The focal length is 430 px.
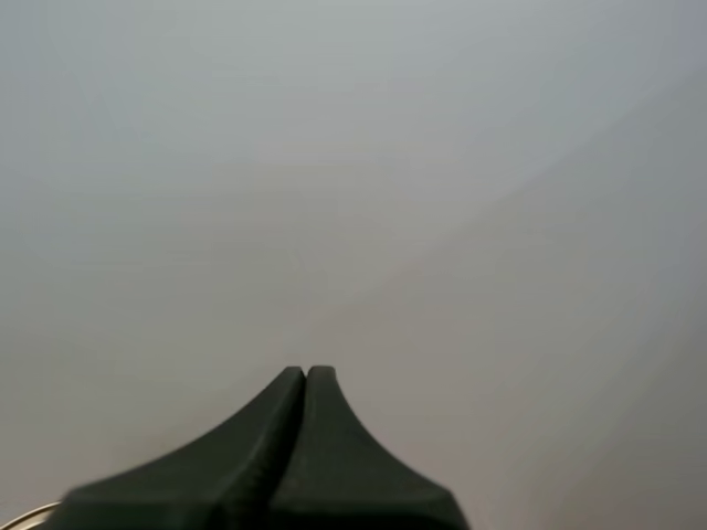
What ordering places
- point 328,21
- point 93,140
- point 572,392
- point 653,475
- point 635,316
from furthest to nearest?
point 653,475 > point 572,392 > point 635,316 > point 93,140 > point 328,21

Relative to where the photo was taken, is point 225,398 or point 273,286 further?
point 225,398

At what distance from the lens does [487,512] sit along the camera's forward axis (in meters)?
0.493

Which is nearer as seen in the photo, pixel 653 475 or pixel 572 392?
pixel 572 392

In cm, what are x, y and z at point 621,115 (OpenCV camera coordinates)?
(19.7, -11.5, 31.5)

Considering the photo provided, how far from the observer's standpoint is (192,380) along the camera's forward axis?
0.429m

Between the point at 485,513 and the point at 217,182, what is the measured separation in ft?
1.531

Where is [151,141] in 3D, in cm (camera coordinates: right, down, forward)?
(-15.9, -10.0, 33.2)

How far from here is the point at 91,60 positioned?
308 millimetres

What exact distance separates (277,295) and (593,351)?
30.0 centimetres

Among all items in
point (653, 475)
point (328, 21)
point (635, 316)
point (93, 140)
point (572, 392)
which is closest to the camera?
point (328, 21)

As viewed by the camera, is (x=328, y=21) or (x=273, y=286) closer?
(x=328, y=21)

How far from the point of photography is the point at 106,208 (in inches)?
14.03

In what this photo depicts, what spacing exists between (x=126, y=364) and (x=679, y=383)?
547 mm

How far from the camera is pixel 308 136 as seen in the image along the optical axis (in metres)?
0.327

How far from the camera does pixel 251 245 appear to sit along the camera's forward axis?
367 millimetres

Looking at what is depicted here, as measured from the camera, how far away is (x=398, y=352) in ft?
1.336

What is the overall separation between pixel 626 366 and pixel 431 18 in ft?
1.172

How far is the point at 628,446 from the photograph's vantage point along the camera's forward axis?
1.470ft

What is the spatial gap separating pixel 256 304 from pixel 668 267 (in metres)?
0.363

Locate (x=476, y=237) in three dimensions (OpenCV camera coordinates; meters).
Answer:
(0.101, -0.026, 0.359)

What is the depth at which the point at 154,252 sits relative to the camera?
0.372 metres

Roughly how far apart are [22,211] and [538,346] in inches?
18.60
